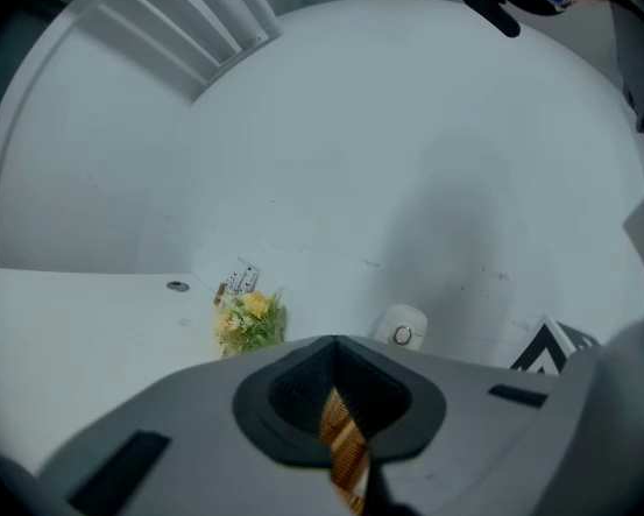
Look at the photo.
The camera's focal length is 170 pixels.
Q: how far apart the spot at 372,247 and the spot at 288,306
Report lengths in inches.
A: ~9.1 in
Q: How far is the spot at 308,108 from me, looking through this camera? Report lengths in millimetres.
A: ~423 mm
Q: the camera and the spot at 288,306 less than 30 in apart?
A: yes
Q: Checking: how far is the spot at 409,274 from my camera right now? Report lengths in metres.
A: ~0.313 m
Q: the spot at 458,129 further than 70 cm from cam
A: no
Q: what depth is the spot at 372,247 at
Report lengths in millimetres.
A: ~342 mm
